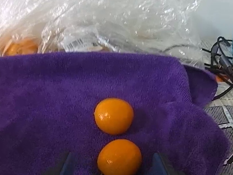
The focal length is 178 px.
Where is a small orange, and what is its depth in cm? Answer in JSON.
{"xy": [119, 159], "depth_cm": 12.0}
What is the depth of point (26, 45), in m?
0.27
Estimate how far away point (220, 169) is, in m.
0.11
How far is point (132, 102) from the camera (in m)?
0.19
